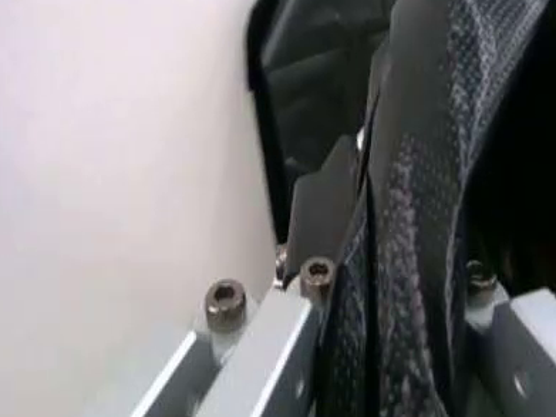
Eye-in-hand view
Q: Compute the depth of the surface at (245, 235) in camera coordinates.
A: 45.4 cm
Q: Is the surface at (114, 301) in excess of 86 cm from the lens?
A: No
Q: Judging from the image, how far is the surface at (152, 74) from the surface at (245, 235)?
A: 13.9 cm
Q: Let me know the depth of the surface at (206, 211).
A: 43.5 cm
Q: If you measured straight from the surface at (206, 211) to the surface at (114, 301) with a ruler, what would you get?
A: 9.5 cm
Q: Estimate the distance between the camera and the surface at (346, 115).
A: 44.2 cm
